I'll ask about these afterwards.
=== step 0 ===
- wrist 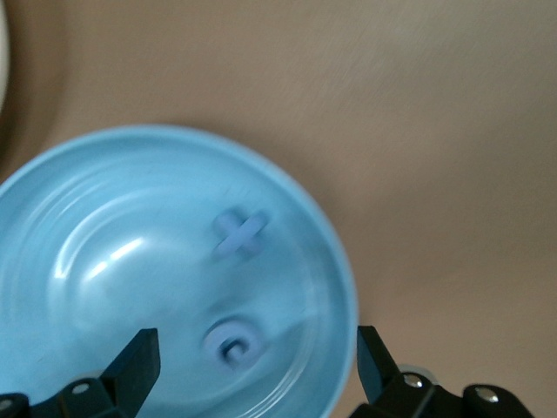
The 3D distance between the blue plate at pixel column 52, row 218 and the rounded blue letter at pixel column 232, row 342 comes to 11.8 cm.
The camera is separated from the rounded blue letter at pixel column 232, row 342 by 19.1 cm.
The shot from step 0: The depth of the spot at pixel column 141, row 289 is 18.9 cm.
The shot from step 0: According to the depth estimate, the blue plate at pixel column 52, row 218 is 17.5 cm from the camera.
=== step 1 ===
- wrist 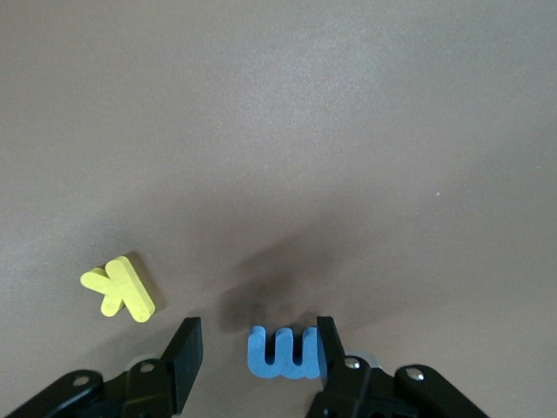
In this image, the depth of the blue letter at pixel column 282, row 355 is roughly 16.5 cm.
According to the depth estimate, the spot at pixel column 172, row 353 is 12.3 cm from the camera.
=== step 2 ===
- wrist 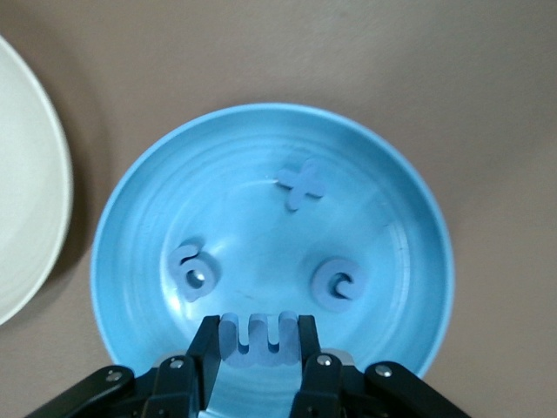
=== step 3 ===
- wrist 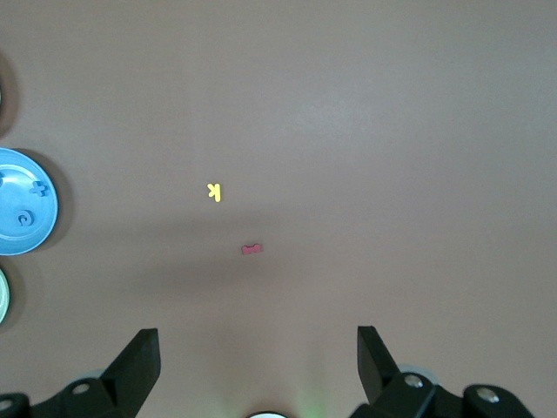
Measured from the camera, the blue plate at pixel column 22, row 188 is 62.4 cm away.
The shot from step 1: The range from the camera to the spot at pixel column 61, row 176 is 15.8 cm.
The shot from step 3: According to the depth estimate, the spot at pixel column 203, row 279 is 66.0 cm from the camera.
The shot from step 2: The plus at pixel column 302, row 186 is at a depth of 19.5 cm.
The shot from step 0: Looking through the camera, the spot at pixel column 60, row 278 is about 18.5 cm away.
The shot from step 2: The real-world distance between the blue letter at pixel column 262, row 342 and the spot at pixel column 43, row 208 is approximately 15.9 cm.
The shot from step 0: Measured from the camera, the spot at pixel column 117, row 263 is 18.6 cm away.
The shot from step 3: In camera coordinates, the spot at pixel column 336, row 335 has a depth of 68.1 cm.
